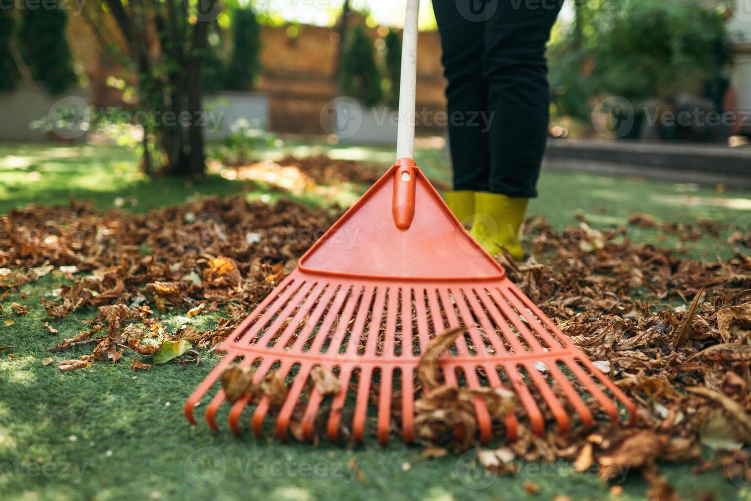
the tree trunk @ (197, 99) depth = 3.36 m.
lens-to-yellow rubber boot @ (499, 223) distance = 1.89 m.
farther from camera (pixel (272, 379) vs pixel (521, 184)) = Pixel (521, 184).
